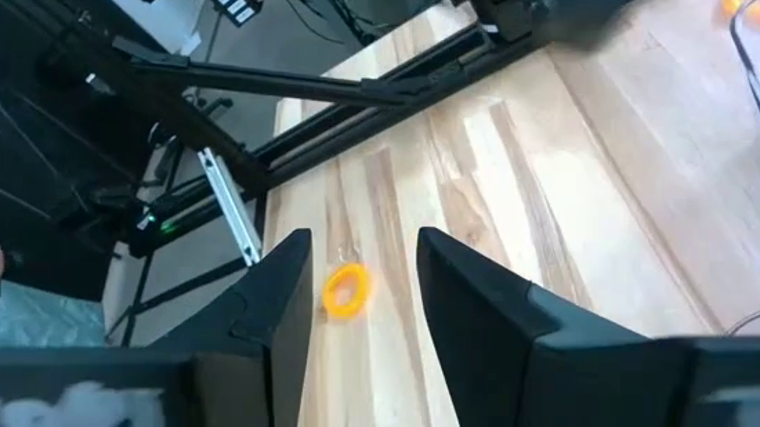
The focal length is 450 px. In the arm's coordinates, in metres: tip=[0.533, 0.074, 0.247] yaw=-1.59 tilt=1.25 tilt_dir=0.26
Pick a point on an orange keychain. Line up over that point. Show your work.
Orange keychain: at (353, 274)
Where the gripper would land: below the image
Gap right in the image ≈ -0.170 m
Gap up in the image ≈ 0.178 m
Image right, in the arm's axes = (cos(yaw), sin(yaw)) = (cos(-1.59), sin(-1.59)) = (-0.019, -1.000)
Image up, in the arm's axes = (-sin(yaw), cos(yaw)) = (1.000, -0.019)
Move = gap right * image right + gap up * image up = -0.170 * (-0.019, -1.000) + 0.178 * (1.000, -0.019) = (0.181, 0.167) m
Goal = tip + move = (0.533, 0.074) + (0.181, 0.167) = (0.714, 0.241) m
Distance to move = sqrt(0.181^2 + 0.167^2) = 0.246 m
Lined up before moving (within 0.02 m)? 0.246 >= 0.02, so no
